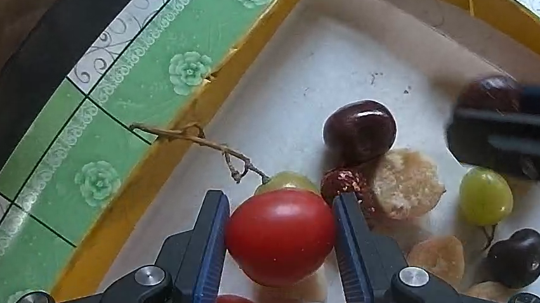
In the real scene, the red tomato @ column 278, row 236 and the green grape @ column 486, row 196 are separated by 10.1 centimetres, point to point.
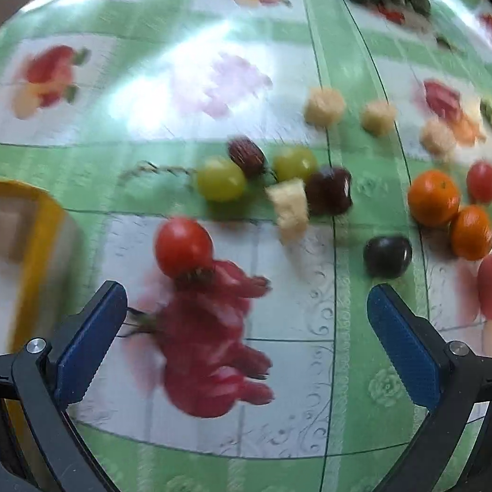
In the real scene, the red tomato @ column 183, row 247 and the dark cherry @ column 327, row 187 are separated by 8.4 centimetres, point to point.
